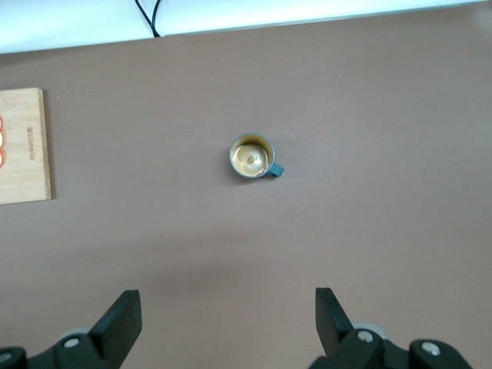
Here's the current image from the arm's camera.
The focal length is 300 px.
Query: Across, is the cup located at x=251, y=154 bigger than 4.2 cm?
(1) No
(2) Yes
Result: 2
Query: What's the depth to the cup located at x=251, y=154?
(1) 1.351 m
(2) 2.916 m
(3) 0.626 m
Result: 3
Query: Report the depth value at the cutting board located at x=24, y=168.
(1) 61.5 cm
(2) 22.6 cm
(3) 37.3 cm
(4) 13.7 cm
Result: 1
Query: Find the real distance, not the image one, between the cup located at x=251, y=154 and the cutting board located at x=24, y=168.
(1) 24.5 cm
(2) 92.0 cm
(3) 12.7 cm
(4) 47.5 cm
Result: 4
